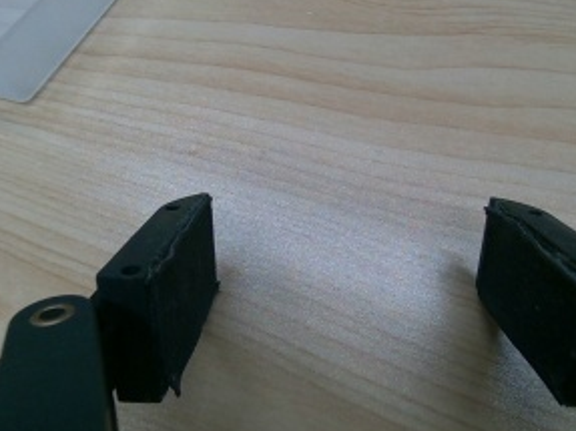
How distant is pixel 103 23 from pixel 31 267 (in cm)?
9.0

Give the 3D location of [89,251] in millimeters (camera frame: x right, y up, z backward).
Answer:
(-49, -9, -112)

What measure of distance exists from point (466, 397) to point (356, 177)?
60 millimetres

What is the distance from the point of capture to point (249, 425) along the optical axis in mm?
91

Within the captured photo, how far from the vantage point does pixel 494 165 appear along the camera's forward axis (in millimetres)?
119

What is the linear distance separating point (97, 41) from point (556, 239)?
148 mm

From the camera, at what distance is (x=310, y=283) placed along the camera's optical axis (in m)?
0.105

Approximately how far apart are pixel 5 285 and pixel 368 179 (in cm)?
9.5

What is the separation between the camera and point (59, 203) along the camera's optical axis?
119 mm

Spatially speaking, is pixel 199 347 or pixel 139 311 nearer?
pixel 139 311

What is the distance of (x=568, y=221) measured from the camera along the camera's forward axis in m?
0.110

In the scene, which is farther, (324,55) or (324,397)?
(324,55)

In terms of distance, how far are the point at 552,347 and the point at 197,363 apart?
2.77 inches

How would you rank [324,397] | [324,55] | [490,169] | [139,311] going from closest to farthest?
[139,311] → [324,397] → [490,169] → [324,55]

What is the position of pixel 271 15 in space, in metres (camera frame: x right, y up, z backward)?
(-0.005, 0.070, -0.153)

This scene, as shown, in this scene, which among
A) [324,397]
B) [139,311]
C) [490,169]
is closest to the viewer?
[139,311]

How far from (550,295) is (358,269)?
4.5 centimetres

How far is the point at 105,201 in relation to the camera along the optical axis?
0.119 meters

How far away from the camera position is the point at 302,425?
9.1 centimetres

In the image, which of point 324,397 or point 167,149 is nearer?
point 324,397

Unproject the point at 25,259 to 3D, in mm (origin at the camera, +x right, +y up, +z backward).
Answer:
(-65, -11, -112)

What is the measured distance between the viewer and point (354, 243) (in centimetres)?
11.0

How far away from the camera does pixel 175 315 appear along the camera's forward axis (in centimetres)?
7.1
